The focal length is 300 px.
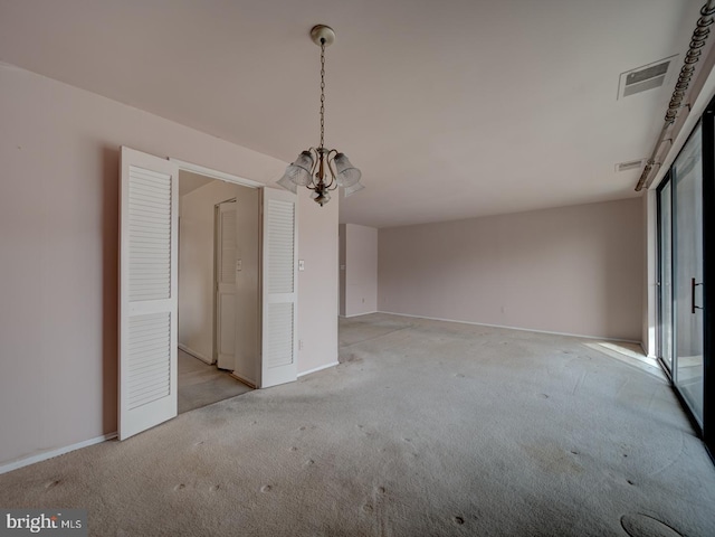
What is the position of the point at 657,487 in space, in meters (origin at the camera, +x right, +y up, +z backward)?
(1.76, -1.28, -1.75)

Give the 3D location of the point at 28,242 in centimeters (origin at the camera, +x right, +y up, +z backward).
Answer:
(-215, 17, -196)

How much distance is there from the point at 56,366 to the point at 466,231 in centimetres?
701

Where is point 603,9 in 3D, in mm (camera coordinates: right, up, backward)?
(1177, 1236, -1432)

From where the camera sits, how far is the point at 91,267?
7.23 feet

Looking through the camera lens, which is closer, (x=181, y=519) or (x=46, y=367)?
(x=181, y=519)

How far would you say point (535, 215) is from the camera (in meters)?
6.13

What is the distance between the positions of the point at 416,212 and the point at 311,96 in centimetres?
446

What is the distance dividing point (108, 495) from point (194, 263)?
130 inches

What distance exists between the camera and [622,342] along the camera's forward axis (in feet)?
16.8

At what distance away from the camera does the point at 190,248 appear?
4570 mm

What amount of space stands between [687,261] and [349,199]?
13.9 ft

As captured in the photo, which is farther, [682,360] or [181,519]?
[682,360]

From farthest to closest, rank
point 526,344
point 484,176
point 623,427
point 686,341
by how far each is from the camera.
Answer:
point 526,344 → point 484,176 → point 686,341 → point 623,427

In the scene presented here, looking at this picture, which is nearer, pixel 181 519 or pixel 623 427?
pixel 181 519

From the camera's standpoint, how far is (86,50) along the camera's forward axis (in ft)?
5.72

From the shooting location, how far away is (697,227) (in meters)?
2.48

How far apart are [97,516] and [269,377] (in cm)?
175

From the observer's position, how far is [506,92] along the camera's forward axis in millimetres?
2115

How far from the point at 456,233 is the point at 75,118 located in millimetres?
6742

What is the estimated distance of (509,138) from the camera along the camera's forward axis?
112 inches

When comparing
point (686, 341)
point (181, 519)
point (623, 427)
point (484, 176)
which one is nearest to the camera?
point (181, 519)

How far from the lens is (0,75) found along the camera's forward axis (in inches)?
73.7
